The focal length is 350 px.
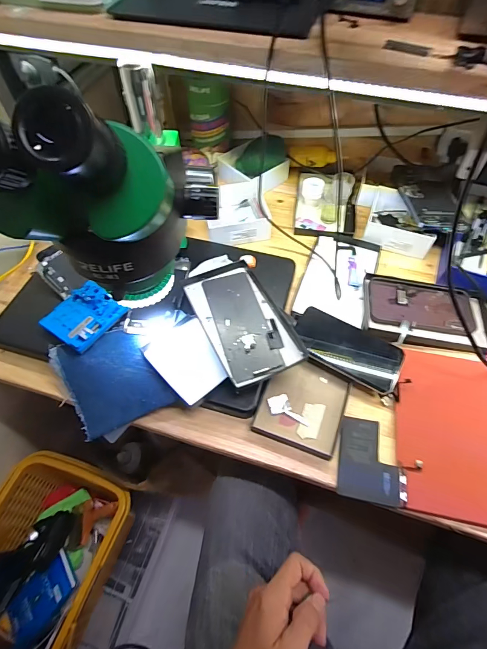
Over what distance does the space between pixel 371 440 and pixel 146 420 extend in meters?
0.267

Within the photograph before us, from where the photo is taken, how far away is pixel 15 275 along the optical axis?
0.556 m

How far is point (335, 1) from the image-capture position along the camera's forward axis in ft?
1.103

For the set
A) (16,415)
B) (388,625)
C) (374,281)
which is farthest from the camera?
(388,625)

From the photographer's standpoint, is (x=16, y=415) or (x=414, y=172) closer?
(x=414, y=172)

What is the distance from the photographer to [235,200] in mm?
637

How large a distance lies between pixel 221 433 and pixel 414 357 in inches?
10.36

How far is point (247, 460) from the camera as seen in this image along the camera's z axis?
40.7 cm

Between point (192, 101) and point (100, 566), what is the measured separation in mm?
828

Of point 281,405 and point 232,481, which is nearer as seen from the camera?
point 281,405

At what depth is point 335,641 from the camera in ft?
2.727

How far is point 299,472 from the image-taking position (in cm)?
40.0

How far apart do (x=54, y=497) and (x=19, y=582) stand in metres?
0.157

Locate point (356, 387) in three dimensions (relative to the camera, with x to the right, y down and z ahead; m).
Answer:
(0.143, 0.079, 0.448)

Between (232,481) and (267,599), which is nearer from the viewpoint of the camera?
(267,599)

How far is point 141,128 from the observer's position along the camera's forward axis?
38.8cm

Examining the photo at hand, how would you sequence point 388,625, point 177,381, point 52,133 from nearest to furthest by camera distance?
1. point 52,133
2. point 177,381
3. point 388,625

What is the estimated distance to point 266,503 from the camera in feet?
1.523

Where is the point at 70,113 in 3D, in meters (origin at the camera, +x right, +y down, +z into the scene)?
(-0.075, -0.092, 0.155)

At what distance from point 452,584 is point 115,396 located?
20.55 inches

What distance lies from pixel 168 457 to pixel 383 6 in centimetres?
73.8

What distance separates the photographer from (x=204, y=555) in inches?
18.13

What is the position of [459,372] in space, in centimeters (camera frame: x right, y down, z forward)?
(27.8, 6.2, 45.7)
